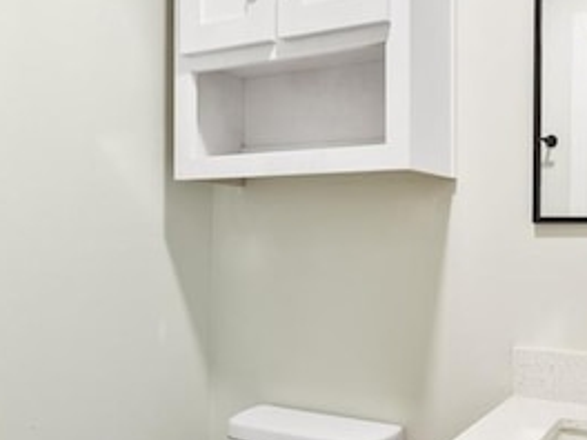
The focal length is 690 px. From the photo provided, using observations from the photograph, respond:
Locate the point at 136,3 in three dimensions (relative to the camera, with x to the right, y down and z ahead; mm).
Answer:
(-371, -523, 1735)

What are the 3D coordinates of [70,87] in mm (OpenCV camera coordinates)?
(-478, -286, 1573)

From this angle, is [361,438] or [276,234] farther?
[276,234]

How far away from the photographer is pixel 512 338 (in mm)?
1478

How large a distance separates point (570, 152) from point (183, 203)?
97 cm

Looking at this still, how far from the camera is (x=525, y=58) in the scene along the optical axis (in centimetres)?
148

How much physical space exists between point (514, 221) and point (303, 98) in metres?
0.63

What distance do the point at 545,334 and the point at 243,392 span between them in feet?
2.73

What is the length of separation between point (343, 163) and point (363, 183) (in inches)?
9.4

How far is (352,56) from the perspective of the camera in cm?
158

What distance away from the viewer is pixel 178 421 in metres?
1.84

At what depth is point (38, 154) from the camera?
1508 mm

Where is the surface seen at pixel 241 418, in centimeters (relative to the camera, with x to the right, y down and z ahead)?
(-12, 48, 169)

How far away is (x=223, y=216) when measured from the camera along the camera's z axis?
1.92m

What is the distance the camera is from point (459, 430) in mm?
1541

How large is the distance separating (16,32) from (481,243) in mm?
1068

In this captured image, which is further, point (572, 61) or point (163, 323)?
point (163, 323)

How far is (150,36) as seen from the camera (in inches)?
69.4

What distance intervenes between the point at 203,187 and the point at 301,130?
1.06 ft

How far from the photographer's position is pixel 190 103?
67.3 inches
